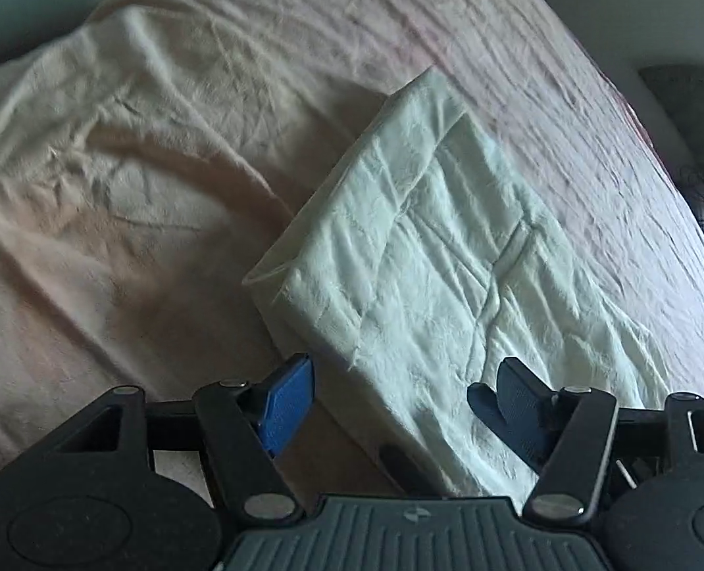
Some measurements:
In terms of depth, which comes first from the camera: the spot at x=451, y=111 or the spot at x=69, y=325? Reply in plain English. the spot at x=69, y=325
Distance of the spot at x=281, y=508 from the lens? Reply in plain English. Maybe 2.6 in.
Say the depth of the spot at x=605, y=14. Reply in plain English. I'd estimate 45.6 in.
